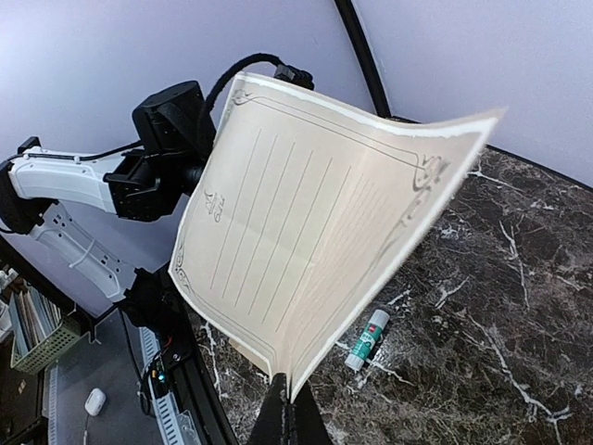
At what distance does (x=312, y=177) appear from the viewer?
19.0 cm

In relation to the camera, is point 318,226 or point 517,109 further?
point 517,109

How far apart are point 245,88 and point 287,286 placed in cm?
13.7

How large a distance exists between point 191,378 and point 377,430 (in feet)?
1.066

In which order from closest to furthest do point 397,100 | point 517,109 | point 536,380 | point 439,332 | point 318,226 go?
point 318,226
point 536,380
point 439,332
point 517,109
point 397,100

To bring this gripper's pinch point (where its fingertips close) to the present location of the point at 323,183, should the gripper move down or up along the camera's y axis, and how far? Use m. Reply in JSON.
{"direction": "up", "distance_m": 0.076}

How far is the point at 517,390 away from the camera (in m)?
0.274

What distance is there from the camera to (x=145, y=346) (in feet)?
1.930

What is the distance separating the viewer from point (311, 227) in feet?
0.632

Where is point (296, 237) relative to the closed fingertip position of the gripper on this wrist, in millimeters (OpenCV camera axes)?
(5, -43, 105)

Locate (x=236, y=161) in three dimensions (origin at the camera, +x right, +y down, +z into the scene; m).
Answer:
(-0.035, -0.042, 0.211)

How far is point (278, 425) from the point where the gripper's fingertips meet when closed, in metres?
0.030

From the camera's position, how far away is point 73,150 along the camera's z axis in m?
0.549

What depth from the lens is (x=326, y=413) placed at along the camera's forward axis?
1.201ft

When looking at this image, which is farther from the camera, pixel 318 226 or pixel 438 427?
pixel 438 427

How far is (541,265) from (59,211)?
73.8 cm

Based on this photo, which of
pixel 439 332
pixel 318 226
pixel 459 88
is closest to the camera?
pixel 318 226

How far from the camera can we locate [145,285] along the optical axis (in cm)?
51.6

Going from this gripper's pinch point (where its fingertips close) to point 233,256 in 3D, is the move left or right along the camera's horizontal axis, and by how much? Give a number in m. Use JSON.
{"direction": "left", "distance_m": 0.039}

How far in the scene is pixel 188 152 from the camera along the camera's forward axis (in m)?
0.282

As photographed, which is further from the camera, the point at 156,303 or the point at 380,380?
the point at 156,303

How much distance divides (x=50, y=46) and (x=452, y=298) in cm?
83.6

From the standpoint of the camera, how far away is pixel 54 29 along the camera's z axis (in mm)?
423

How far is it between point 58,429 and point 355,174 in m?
0.828

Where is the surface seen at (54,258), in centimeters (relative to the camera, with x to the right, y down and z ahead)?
(-56.0, 8.3, 61.7)

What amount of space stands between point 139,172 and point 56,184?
0.133 meters

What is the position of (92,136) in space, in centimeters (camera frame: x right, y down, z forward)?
(-40.6, -18.0, 55.8)
